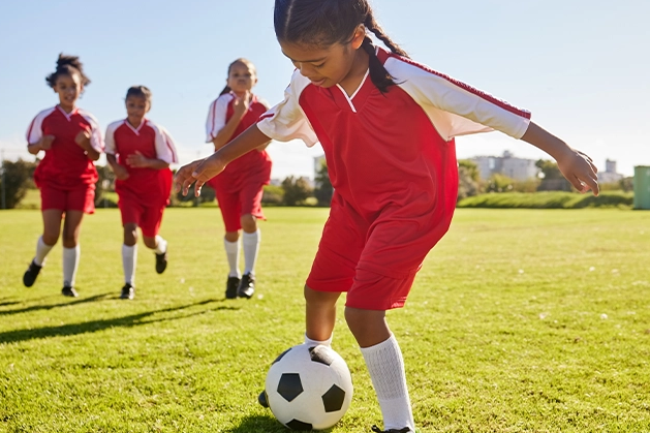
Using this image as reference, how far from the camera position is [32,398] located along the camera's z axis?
365 centimetres

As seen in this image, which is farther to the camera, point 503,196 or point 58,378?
point 503,196

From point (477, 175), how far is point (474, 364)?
176ft

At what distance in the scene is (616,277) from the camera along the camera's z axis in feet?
26.2

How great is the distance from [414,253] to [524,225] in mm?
18400

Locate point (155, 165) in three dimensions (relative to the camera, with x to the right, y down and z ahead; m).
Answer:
(-1.88, -0.56, 7.29)

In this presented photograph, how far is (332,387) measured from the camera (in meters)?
3.18

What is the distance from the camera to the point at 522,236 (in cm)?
1563

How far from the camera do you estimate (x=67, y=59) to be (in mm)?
7304

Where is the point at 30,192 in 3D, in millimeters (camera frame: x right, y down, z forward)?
(-19802, -1598, 44023)

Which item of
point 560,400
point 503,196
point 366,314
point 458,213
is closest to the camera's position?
point 366,314

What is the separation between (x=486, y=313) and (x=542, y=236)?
10201 millimetres

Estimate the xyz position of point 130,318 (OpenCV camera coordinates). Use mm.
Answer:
(-1750, 921, 5896)

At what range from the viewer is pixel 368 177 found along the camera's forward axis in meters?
3.07

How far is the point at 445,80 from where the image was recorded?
2917 millimetres

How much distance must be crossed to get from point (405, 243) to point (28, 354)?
10.2 feet

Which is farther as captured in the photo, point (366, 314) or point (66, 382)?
point (66, 382)

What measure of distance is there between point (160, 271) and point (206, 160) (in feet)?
16.7

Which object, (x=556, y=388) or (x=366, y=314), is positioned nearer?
(x=366, y=314)

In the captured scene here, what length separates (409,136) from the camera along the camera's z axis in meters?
3.02

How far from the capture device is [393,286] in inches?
113

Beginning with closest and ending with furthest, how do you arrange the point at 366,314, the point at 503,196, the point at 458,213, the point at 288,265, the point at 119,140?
1. the point at 366,314
2. the point at 119,140
3. the point at 288,265
4. the point at 458,213
5. the point at 503,196

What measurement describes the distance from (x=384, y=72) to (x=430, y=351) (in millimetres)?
2248
